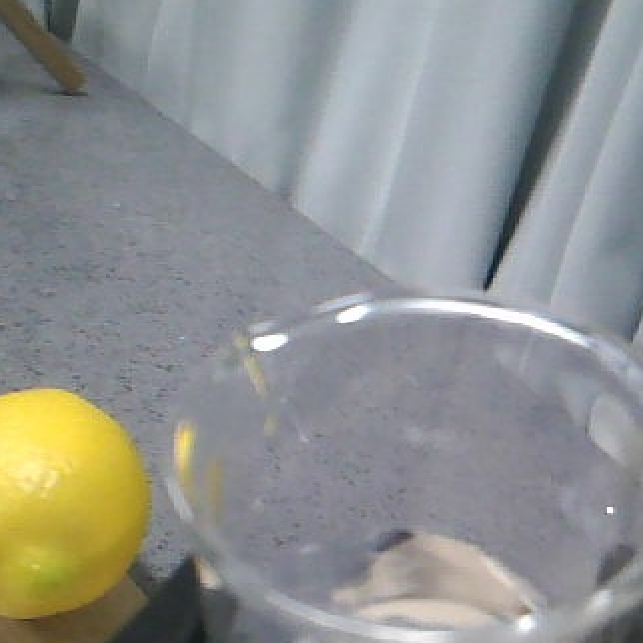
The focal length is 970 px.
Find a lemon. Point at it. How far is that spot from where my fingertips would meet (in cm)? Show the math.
Where the fingertips would meet: at (435, 619), depth ≈ 11.7 cm
Lemon: at (34, 484), depth ≈ 28.0 cm
Forward = object depth − fingertip depth = 28.0 − 11.7 = 16.3 cm
Right of the fingertips ≈ -11.3 cm
Down from the fingertips ≈ 0.5 cm
Total distance = √(forward² + right² + down²) = √(16.3² + (-11.3)² + 0.5²) = 19.8 cm
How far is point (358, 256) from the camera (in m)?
0.69
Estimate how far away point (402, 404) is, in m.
0.11
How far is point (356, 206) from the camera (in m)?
0.71
